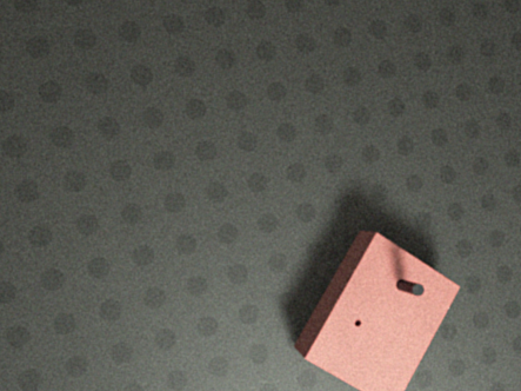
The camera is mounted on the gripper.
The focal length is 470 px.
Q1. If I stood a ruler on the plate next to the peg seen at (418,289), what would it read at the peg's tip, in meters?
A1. About 0.025 meters.

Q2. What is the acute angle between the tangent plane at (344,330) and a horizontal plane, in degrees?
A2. About 0 degrees.

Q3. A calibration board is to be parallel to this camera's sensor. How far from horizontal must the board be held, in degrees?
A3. About 11 degrees.

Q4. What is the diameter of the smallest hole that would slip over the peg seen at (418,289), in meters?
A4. About 0.009 meters.

